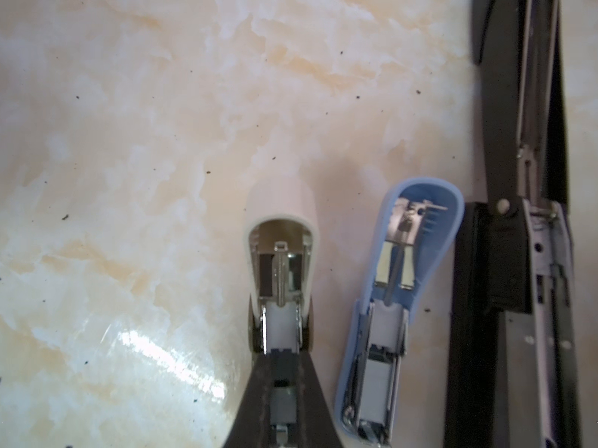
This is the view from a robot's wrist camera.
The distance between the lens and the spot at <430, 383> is 5.0 inches.
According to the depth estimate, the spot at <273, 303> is 4.0 inches from the camera.
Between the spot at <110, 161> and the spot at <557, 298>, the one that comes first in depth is the spot at <557, 298>.
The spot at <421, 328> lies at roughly 5.1 inches from the camera.
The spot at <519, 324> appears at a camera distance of 4.3 inches.
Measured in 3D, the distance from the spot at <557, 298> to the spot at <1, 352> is 10.0 inches.
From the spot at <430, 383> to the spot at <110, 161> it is 7.8 inches.
